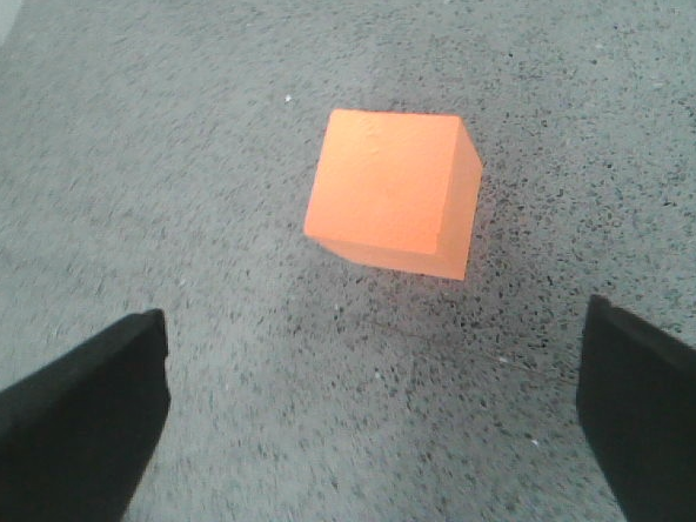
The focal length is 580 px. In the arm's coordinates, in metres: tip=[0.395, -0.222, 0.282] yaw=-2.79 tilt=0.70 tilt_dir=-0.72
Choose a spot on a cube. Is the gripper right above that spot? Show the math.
Cube: at (399, 175)
Going straight down, the gripper lands at: (489, 375)
Offset right in the image ≈ -0.025 m
Offset up in the image ≈ 0.076 m
Image right, in the arm's axes = (cos(yaw), sin(yaw)) = (cos(-2.79), sin(-2.79)) = (-0.939, -0.344)
Image up, in the arm's axes = (-sin(yaw), cos(yaw)) = (0.344, -0.939)
Move = offset right × image right + offset up × image up = -0.025 × (-0.939, -0.344) + 0.076 × (0.344, -0.939) = (0.050, -0.063) m
Target = tip + move = (0.395, -0.222) + (0.050, -0.063) = (0.445, -0.285) m
Distance to move = √(0.050² + (-0.063)²) = 0.080 m
Lined up (within 0.02 m)? 0.080 ≥ 0.02, so no
